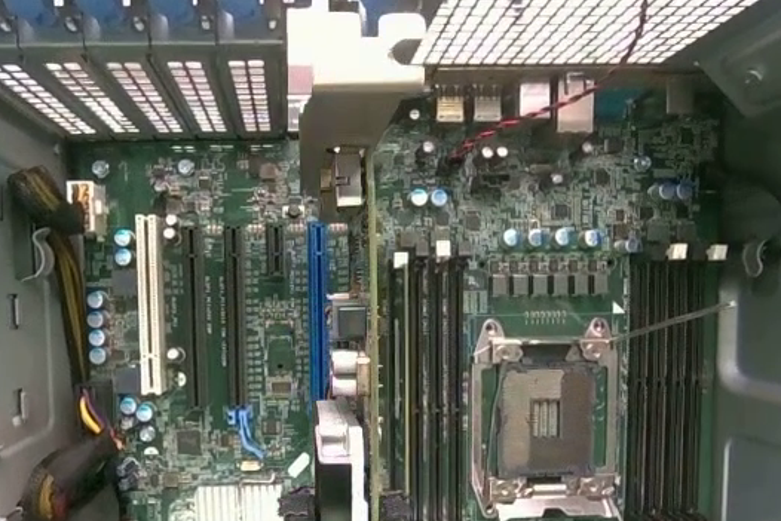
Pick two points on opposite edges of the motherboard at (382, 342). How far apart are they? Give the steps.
Actual size ≈ 31.8 cm
Edges: (86, 328), (710, 358)
Size in pixels = √((710 - 86)² + (358 - 328)²) = 625 px
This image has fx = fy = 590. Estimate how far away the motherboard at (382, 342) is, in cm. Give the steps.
Distance from the camera = focal length · actual size / size in pixels = 590 · 31.8 / 625 = 30.0 cm
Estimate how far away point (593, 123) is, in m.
0.262
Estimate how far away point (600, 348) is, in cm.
29.5
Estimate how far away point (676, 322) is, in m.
0.292
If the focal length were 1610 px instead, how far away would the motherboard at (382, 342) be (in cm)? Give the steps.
Distance from the camera = focal length · actual size / size in pixels = 1610 · 31.8 / 625 = 81.9 cm
